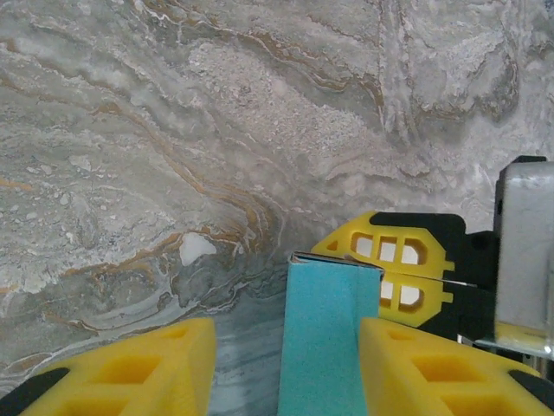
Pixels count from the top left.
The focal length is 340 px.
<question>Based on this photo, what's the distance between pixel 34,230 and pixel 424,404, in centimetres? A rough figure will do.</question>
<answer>18 cm</answer>
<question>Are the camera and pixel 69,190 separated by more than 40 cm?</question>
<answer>no</answer>
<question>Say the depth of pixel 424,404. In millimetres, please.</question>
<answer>53 mm</answer>
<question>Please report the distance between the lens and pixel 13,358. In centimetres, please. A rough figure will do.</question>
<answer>16 cm</answer>
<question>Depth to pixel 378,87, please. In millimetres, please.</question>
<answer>293 mm</answer>
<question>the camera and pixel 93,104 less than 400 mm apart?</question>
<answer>yes</answer>
